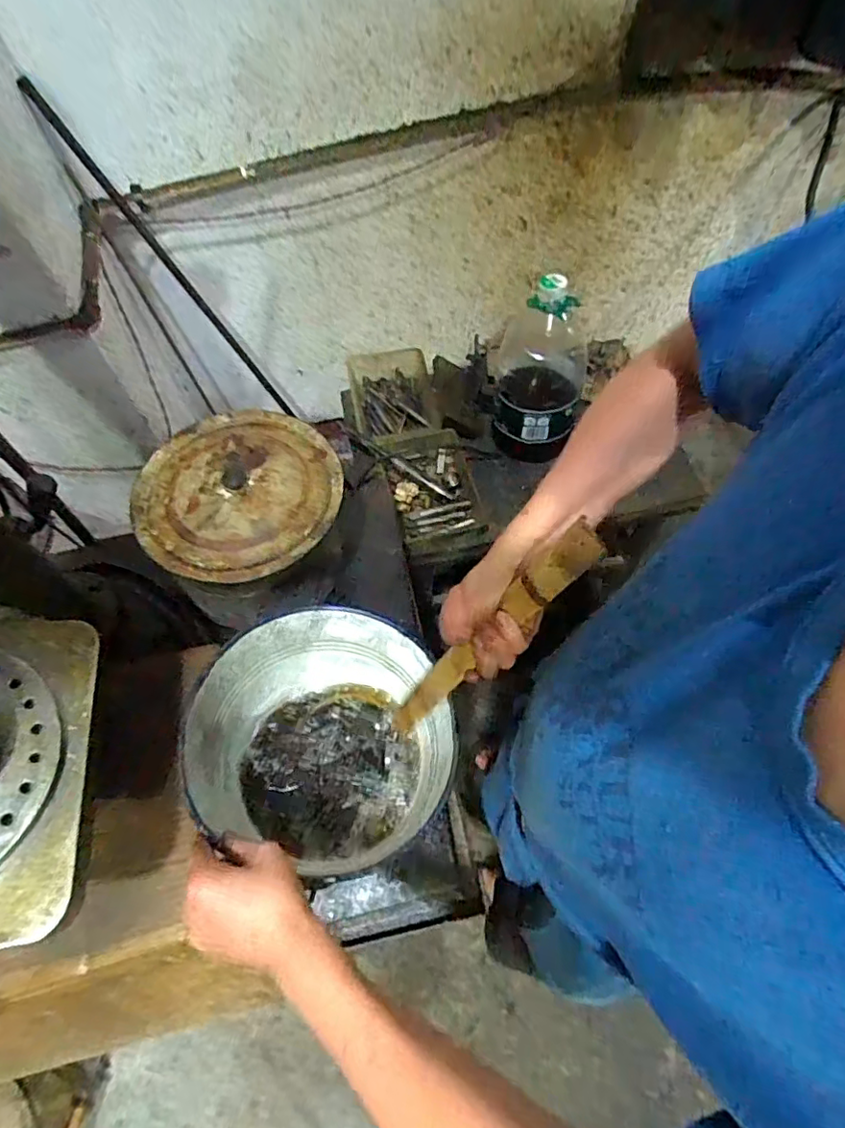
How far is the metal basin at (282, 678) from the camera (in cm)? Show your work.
Opposite edges: (180, 741), (455, 741)
True size ≈ 28.4 cm
Size in pixels = 455 − 180 = 275 px
Focal length ≈ 560 px
Depth = focal length × true size / size in pixels = 560 × 28.4 / 275 = 57.8 cm
